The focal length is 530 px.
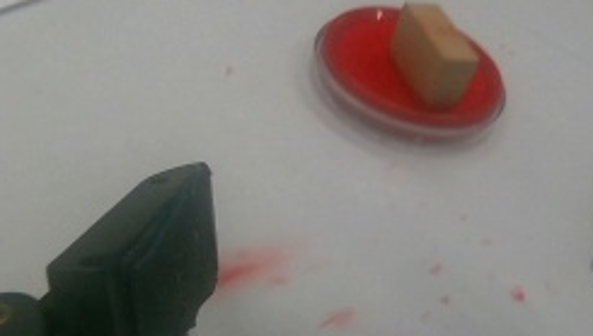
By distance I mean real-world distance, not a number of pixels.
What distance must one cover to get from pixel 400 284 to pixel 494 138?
0.288 ft

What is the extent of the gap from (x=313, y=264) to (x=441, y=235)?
0.046m

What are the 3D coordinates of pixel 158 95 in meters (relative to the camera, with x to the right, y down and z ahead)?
(-0.047, -0.025, 0.192)

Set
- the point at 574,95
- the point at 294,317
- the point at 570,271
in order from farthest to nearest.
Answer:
the point at 574,95
the point at 570,271
the point at 294,317

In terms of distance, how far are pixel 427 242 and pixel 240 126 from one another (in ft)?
0.248

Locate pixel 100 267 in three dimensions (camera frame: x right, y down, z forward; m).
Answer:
(-0.023, 0.012, 0.066)

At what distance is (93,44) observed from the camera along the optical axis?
0.673 ft

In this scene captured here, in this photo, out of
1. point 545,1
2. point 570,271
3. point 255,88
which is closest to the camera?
point 570,271

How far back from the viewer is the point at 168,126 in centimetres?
18.3

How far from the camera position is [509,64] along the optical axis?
0.252 m

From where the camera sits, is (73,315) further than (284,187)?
No

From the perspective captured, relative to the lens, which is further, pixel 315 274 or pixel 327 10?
pixel 327 10

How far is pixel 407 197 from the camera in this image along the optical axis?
0.179 meters

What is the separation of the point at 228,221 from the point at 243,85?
64mm

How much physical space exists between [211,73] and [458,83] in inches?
3.62

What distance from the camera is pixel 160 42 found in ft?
0.700

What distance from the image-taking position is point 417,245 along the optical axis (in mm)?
166

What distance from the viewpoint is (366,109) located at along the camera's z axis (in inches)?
7.37

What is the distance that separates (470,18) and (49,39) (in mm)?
200

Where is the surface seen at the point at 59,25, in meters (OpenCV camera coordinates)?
(-0.087, -0.053, 0.209)

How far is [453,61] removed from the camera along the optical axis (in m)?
0.171

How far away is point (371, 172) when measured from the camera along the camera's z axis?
0.184 m

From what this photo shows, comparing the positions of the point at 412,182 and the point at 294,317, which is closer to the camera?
the point at 294,317
